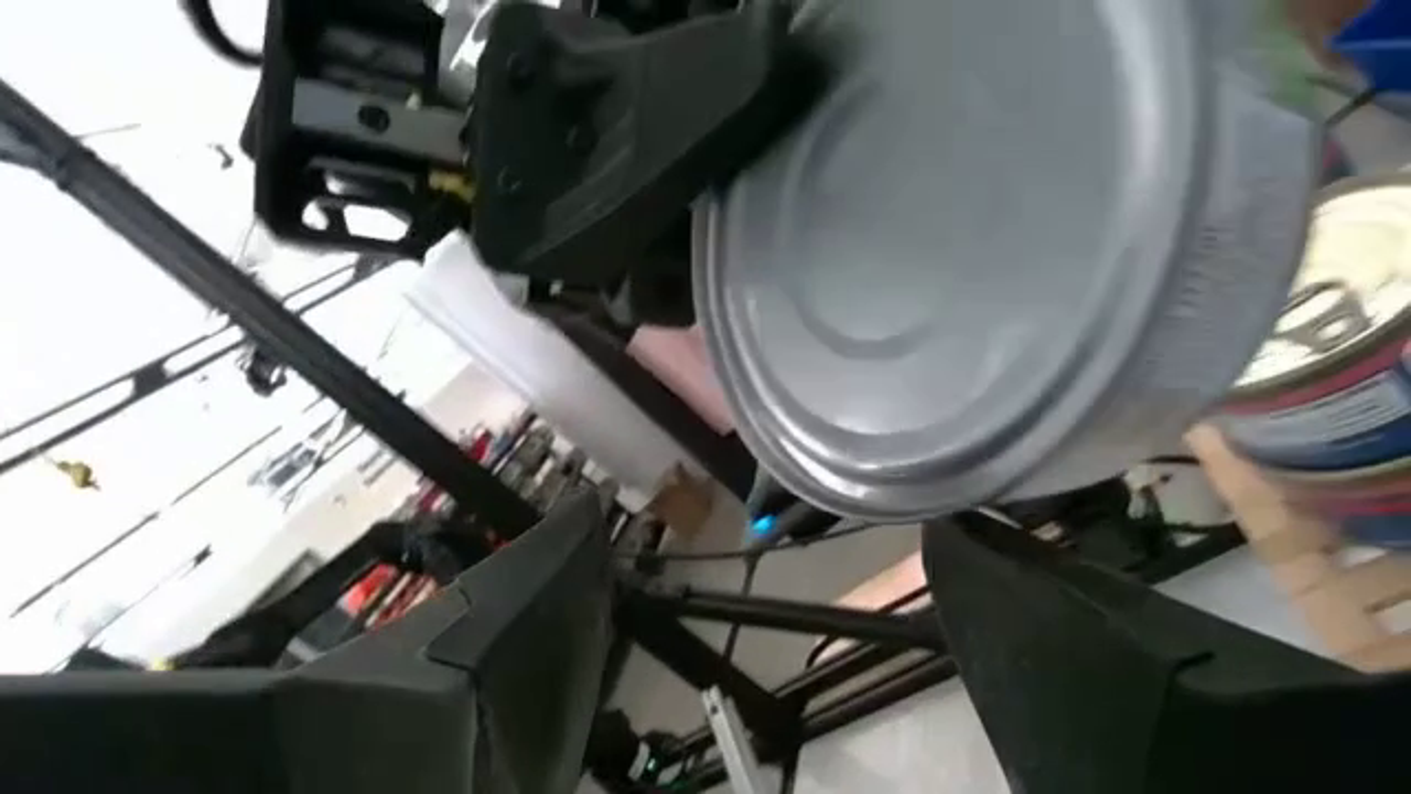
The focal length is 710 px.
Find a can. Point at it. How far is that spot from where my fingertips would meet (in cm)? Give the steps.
Where the fingertips would meet: at (785, 522), depth: about 10.9 cm
Can: at (997, 261), depth: about 8.1 cm
Ahead = object depth - fingertip depth = 8.1 - 10.9 = -2.8 cm
Right of the fingertips: about 2.1 cm
Down from the fingertips: about -3.4 cm
Total distance = sqrt(ahead^2 + right^2 + down^2) = sqrt((-2.8)^2 + 2.1^2 + (-3.4)^2) = 4.9 cm
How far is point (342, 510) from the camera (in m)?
3.34
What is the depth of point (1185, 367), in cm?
7.0
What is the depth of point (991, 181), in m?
0.08
